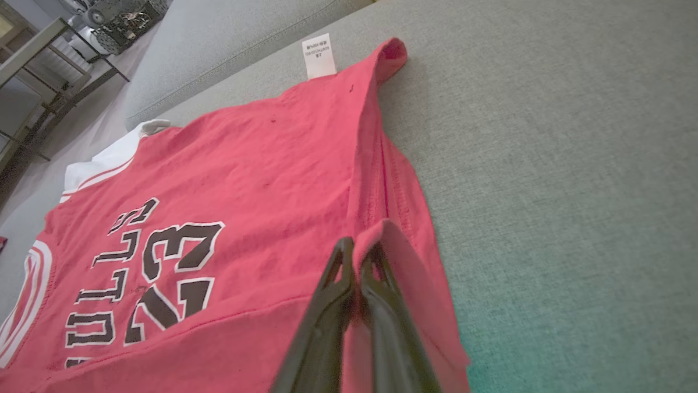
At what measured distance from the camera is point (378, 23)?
30.1cm

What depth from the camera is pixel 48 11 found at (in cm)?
279.0

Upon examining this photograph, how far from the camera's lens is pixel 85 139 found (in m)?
1.695

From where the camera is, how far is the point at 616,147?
0.469 feet

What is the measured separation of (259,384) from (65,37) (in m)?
3.934

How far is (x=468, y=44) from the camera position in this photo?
0.226 m

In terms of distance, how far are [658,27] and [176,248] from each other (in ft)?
1.149

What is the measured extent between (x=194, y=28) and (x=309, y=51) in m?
0.503

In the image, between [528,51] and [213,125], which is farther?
[213,125]

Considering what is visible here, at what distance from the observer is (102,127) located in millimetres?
1687

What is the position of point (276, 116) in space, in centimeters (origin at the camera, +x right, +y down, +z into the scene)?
(-6.1, -6.7, 24.9)

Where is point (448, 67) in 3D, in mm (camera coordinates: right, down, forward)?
(73, -94, 217)

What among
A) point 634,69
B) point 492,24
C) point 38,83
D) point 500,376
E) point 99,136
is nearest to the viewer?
point 500,376

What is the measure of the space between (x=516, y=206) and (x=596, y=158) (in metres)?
0.048

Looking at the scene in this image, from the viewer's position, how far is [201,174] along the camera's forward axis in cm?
24.1

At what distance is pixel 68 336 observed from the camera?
0.689 ft

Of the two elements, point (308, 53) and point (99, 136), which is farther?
point (99, 136)

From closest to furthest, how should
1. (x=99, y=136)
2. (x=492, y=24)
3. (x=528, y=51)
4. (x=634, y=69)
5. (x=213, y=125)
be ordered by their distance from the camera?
(x=634, y=69)
(x=528, y=51)
(x=492, y=24)
(x=213, y=125)
(x=99, y=136)

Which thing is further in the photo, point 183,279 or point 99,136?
point 99,136

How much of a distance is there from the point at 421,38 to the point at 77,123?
101.03 inches

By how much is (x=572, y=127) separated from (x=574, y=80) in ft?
0.125

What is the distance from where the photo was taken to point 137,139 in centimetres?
32.1

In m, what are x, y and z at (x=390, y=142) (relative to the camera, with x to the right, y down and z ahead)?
(0.028, -0.035, 0.192)
